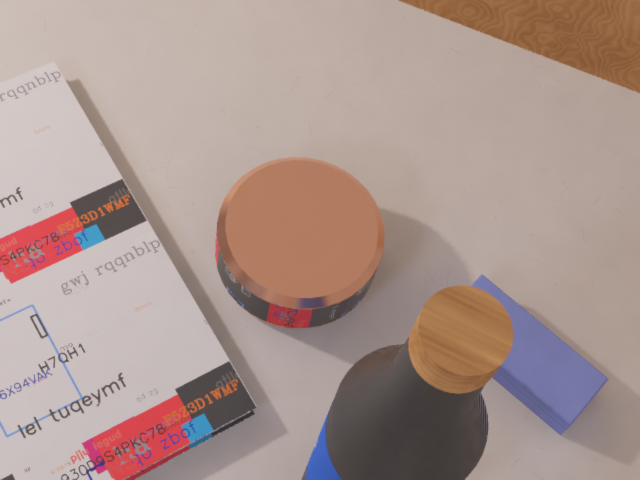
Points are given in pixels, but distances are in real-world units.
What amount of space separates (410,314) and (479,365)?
257 mm

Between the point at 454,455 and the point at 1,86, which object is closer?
the point at 454,455

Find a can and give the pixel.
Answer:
[298,242]

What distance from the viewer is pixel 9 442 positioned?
1.824 feet

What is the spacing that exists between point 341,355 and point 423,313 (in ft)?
0.792

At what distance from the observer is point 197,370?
58.2 cm

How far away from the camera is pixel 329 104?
2.200 feet

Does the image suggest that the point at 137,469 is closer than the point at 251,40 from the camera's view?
Yes

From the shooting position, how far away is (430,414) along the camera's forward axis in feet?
1.302

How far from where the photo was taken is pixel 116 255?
603 mm

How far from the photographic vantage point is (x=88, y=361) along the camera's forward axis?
1.894 ft

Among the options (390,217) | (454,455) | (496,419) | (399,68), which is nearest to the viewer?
(454,455)

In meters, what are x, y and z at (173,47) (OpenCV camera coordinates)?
(-0.083, -0.109, 0.675)

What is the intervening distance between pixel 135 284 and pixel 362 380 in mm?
198

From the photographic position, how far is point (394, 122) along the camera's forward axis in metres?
0.670

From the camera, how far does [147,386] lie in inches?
22.65

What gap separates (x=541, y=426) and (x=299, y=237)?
156 millimetres

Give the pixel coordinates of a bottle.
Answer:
[418, 397]

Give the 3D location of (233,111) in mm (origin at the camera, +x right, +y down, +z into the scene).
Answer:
(-48, -71, 661)
